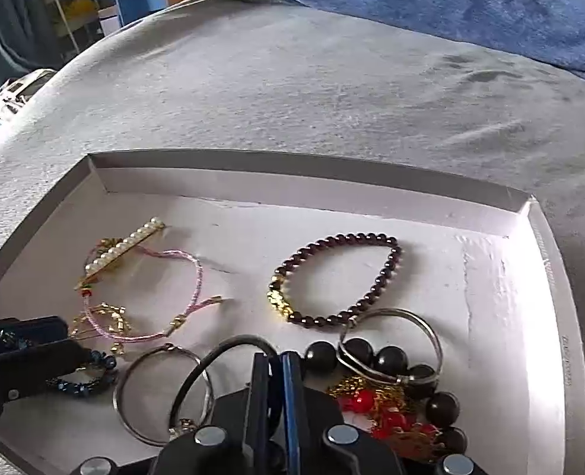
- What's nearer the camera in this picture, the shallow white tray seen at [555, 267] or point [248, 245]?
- the shallow white tray seen at [555, 267]
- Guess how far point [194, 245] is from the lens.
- around 0.204 meters
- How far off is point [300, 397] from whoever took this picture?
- around 0.091 meters
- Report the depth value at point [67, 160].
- around 0.297 meters
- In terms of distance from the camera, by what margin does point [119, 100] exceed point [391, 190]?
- around 0.187 meters
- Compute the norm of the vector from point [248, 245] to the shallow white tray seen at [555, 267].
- around 0.161 meters
